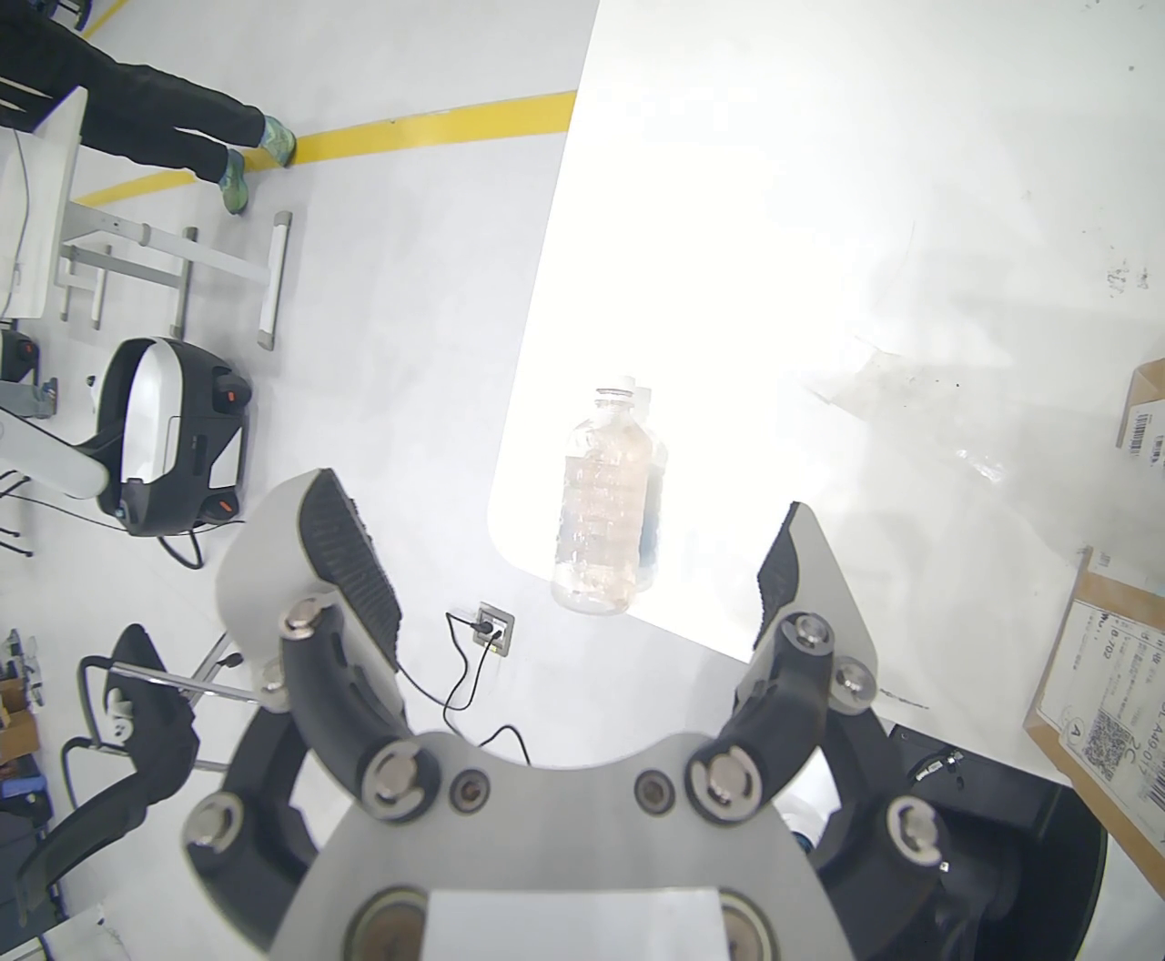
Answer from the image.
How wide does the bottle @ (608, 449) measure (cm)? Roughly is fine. My estimate is 6 cm.
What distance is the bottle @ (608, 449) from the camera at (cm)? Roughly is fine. The depth is 34 cm.
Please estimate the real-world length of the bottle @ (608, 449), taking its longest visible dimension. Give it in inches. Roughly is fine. That's around 7 in.
